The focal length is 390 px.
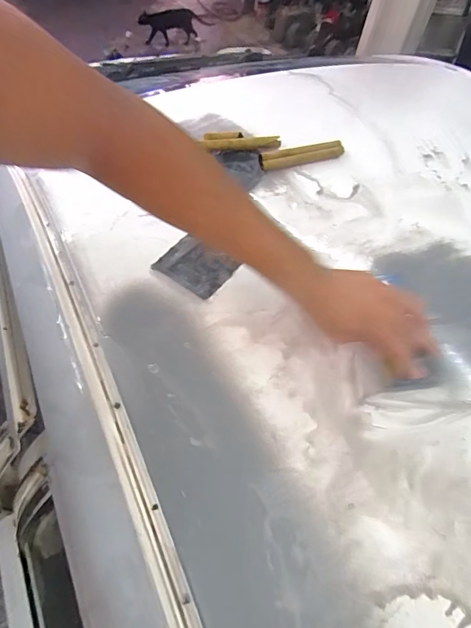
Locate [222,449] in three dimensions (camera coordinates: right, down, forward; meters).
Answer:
(-0.014, 0.138, 0.393)

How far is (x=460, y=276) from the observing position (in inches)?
19.99

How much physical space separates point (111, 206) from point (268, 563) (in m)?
0.495

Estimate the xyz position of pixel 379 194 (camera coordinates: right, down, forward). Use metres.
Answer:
(0.217, -0.179, 0.587)

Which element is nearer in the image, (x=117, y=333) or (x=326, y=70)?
(x=117, y=333)

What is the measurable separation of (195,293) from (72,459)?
0.230 metres

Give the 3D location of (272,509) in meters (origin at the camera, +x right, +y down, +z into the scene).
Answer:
(0.036, 0.187, 0.366)

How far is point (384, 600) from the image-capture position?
327 mm

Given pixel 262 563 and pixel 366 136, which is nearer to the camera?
pixel 262 563

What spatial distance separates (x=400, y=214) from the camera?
564 mm

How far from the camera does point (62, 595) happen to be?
2.139 ft

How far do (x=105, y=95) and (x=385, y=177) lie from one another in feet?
1.514

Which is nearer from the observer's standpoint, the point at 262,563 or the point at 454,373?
the point at 262,563

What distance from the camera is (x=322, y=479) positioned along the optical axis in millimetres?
376

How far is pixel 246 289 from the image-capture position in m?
0.495

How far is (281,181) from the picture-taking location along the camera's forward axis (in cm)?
60.9

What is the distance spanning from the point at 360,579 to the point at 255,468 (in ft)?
0.425

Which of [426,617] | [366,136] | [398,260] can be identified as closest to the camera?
[426,617]

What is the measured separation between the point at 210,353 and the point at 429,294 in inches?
11.34

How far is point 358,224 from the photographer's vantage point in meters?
0.557

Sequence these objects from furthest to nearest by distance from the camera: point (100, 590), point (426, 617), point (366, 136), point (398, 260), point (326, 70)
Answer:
point (326, 70) → point (366, 136) → point (398, 260) → point (100, 590) → point (426, 617)

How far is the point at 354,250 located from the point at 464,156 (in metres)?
0.310

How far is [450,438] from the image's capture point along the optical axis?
0.399 m
